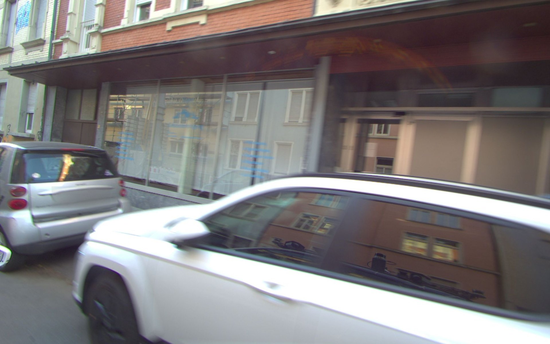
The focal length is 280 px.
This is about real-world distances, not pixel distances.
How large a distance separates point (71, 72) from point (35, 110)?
4.50 meters

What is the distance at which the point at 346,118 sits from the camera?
6398 mm

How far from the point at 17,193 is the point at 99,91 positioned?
7256mm

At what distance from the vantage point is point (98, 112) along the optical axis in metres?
8.58

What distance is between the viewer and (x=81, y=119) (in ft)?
32.2

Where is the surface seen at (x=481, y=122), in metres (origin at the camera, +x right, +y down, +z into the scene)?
(3.80, -1.01, 5.22)

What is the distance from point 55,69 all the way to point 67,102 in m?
2.97

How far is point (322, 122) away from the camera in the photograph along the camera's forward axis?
4.71 metres

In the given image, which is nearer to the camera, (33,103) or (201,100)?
(201,100)

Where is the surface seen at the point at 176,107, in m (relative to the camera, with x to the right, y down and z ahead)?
(-2.75, -1.90, 7.76)

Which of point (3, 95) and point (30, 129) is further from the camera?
point (3, 95)

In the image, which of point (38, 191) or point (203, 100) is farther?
point (203, 100)

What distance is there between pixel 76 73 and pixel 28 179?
579 cm

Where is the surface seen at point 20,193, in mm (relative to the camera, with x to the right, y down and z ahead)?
(-3034, 153, 3350)

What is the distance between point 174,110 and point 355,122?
15.9 ft

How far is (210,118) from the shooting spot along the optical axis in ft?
23.4

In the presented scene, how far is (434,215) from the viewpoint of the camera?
1.24 m

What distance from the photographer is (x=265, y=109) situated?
20.8 feet

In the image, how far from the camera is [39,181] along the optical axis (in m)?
3.50

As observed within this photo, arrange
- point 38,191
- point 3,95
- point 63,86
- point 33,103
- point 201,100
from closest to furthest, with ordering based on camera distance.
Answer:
point 38,191 → point 201,100 → point 63,86 → point 33,103 → point 3,95

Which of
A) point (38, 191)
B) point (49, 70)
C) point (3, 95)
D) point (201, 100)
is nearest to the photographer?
point (38, 191)

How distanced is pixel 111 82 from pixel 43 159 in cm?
575

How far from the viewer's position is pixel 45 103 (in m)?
10.3
